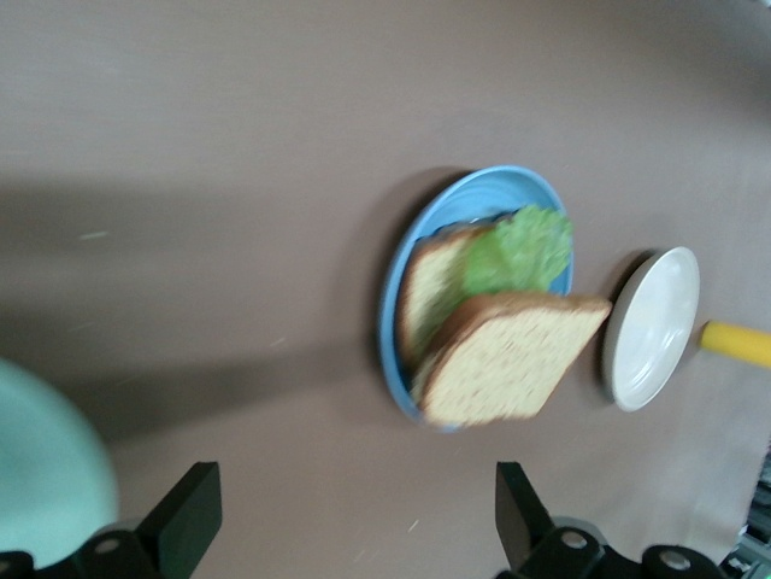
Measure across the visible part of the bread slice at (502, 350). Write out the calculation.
Physical span ~ 11.2 cm
Edge pixels: (451, 424), (543, 293)
Apparent span = sqrt((543 - 451)**2 + (424 - 293)**2) = 160 px
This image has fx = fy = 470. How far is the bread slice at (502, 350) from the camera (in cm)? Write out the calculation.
Depth = focal length * physical span / apparent span = 470 * 11.2 / 160 = 32.9 cm
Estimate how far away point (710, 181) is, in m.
0.605
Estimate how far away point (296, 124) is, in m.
0.250
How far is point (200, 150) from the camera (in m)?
0.224
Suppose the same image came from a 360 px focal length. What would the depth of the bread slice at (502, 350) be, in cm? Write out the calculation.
Depth = focal length * physical span / apparent span = 360 * 11.2 / 160 = 25.2 cm
